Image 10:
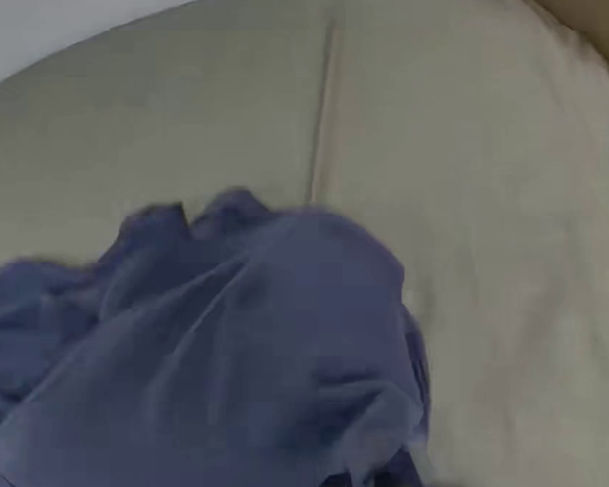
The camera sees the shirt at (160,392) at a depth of 8 inches.
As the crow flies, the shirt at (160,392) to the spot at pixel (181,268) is 3 inches.
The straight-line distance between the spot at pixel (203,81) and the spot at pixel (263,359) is 12 inches.
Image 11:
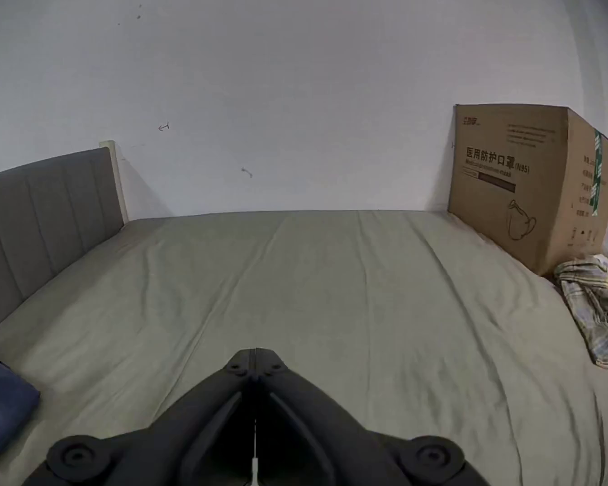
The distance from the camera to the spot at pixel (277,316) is 18 inches.
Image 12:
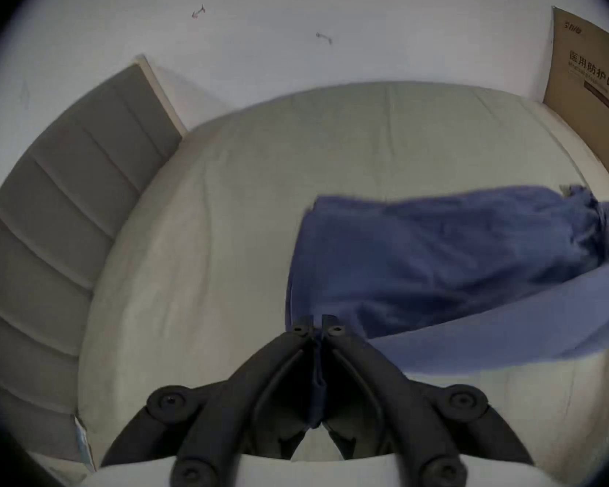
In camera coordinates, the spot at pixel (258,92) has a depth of 22 inches.
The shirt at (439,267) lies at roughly 7 inches from the camera.
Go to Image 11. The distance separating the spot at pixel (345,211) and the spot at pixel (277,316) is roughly 27 inches.
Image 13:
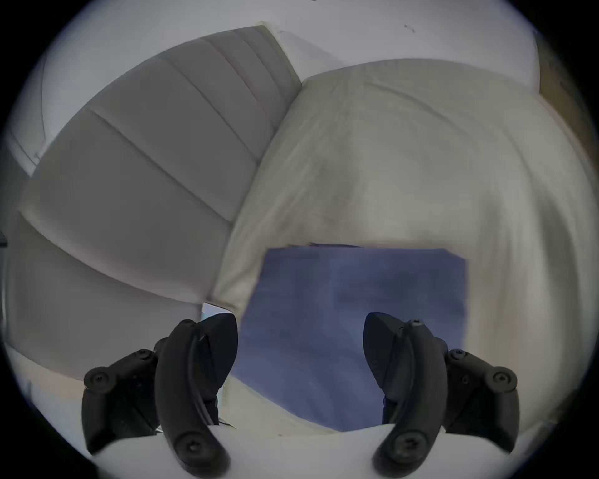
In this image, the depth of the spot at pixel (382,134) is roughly 11 inches.
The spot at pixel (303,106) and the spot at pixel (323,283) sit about 22 inches from each other.
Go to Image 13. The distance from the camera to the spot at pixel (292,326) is 7 inches.
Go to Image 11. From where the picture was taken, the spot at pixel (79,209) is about 25 inches away.
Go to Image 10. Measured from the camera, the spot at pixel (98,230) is 11 inches away.
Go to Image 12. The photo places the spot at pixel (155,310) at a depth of 10 inches.
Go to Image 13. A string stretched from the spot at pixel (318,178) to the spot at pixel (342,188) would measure 2 inches.
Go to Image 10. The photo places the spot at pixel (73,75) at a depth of 20 inches.
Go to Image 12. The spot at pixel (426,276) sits 7 inches from the camera.
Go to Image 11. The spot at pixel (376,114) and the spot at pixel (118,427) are 46 inches apart.
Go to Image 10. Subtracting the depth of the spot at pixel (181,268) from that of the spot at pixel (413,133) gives 2 inches.
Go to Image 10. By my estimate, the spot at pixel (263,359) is 8 inches from the camera.
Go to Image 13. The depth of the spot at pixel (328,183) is 11 inches.
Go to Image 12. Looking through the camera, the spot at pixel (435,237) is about 8 inches away.
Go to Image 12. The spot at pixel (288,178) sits 12 inches from the camera.
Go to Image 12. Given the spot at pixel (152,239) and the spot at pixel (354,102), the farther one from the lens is the spot at pixel (354,102).
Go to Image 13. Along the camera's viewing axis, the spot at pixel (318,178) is 11 inches out.
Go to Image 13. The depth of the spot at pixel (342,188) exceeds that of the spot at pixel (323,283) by 3 inches.
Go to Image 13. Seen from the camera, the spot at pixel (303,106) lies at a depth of 18 inches.
